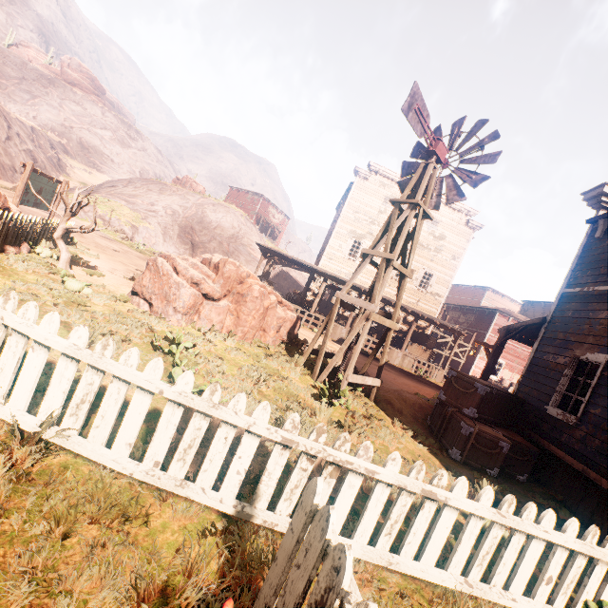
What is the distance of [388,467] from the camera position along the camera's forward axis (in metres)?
2.75

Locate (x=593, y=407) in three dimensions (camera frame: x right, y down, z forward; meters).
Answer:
(6.16, 2.19, 6.47)

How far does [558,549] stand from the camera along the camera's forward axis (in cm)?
299

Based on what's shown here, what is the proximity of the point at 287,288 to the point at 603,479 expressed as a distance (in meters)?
34.9

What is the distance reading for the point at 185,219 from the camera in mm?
32719

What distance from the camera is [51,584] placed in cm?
173

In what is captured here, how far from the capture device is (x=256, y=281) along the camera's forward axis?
9203 mm

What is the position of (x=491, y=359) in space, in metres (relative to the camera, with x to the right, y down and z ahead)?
(6.66, 1.97, 10.80)

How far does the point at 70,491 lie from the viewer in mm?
2244

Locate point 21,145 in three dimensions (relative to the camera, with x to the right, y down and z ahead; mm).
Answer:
(-30593, -17122, 32906)

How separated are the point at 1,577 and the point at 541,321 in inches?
449

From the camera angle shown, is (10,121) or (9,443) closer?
(9,443)

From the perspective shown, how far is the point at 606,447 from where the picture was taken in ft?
19.2

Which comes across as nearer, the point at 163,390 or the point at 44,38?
the point at 163,390

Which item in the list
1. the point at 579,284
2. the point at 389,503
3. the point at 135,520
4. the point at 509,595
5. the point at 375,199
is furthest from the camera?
the point at 375,199

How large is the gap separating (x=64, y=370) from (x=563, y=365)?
1010 cm

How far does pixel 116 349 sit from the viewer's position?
15.9 ft

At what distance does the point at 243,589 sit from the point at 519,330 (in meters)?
10.8

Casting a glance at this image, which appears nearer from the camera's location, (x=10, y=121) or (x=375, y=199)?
(x=375, y=199)

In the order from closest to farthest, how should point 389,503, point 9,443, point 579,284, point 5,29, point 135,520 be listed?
point 135,520
point 9,443
point 389,503
point 579,284
point 5,29

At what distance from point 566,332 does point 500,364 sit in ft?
101

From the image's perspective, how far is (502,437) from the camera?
6.61m

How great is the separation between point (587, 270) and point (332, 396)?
7.78m
